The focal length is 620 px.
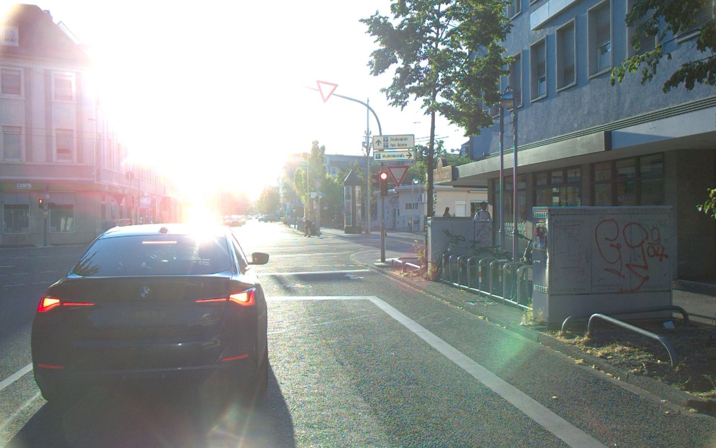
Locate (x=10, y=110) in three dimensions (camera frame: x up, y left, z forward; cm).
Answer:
(664, 2136, 3808)

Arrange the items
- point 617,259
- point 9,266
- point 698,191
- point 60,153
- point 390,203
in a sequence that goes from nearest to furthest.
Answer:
point 617,259 < point 698,191 < point 9,266 < point 60,153 < point 390,203

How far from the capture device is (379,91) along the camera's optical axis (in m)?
16.3

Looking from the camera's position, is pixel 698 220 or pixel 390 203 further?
pixel 390 203

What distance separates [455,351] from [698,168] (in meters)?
9.10

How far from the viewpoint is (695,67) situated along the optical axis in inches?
287

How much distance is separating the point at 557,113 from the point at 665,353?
13211 millimetres

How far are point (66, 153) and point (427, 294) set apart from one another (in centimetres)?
4122

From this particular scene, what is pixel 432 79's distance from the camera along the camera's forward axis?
16.3 meters

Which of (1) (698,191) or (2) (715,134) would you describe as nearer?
(2) (715,134)

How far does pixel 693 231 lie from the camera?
1346 cm

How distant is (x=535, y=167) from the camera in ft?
60.8

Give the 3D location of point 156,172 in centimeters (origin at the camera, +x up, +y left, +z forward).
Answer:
(515, 2102, 6465)

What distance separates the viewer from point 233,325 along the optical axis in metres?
4.60

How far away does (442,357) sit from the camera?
23.1 feet

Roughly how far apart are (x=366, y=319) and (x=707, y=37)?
599 centimetres

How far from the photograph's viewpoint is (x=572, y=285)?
888cm

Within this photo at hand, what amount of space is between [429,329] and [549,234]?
2.17m

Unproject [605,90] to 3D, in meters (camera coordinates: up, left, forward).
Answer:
(3.34, -6.48, 16.07)

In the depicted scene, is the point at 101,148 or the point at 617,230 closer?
the point at 617,230

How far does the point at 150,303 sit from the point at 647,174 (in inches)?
511

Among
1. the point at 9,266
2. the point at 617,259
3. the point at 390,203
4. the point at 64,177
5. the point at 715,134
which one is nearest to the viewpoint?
the point at 617,259

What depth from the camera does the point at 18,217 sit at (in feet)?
126
